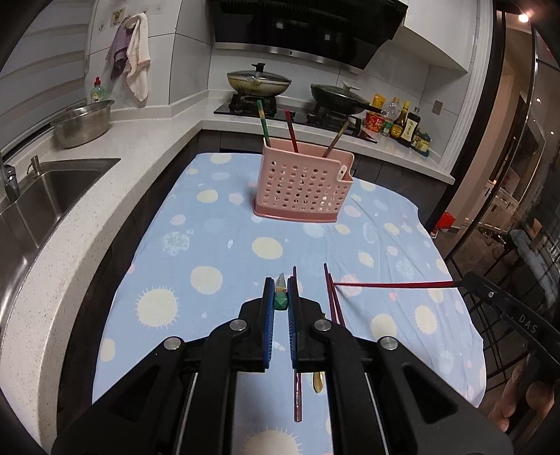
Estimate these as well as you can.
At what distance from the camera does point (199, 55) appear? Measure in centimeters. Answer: 77.3 centimeters
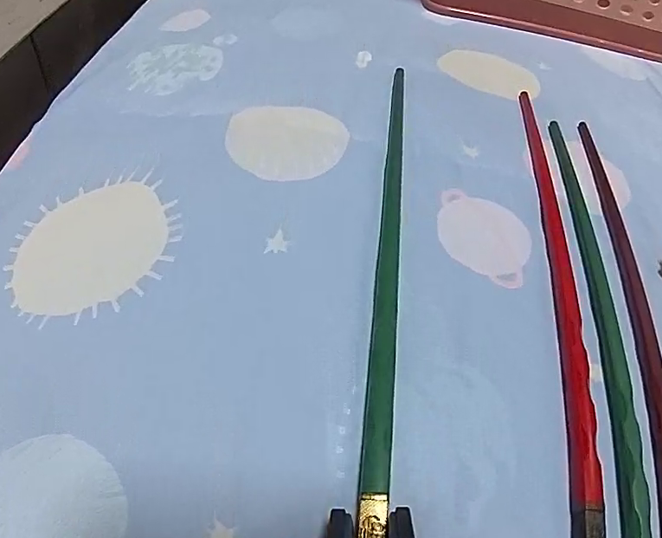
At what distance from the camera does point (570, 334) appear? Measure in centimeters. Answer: 15.1 centimeters
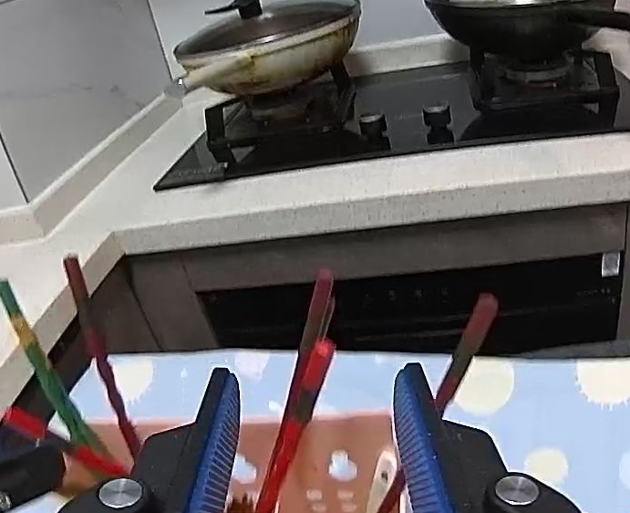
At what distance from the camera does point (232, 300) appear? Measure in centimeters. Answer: 79.4 centimeters
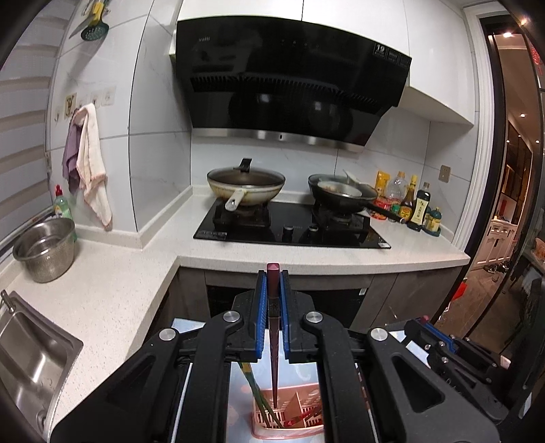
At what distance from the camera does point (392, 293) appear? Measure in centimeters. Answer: 73.4 centimeters
